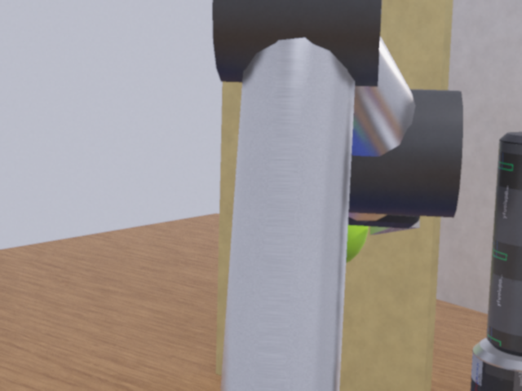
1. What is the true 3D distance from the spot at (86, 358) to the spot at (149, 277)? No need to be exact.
1.3 metres.
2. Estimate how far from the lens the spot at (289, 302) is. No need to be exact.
0.4 metres.
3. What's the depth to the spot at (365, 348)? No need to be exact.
2.9 metres.
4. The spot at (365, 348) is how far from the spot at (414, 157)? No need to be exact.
2.5 metres.
